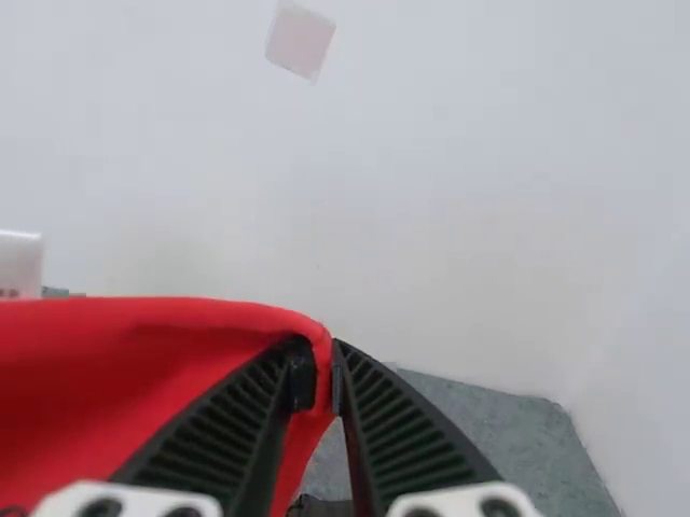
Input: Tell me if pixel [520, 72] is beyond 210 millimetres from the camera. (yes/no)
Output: yes
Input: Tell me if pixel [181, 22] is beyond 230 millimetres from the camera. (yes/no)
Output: yes
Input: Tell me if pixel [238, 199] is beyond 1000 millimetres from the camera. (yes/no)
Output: no
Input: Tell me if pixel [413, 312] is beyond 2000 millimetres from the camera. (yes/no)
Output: no
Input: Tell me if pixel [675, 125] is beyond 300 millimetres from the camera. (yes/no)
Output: yes
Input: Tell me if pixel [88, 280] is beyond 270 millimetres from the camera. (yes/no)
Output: yes
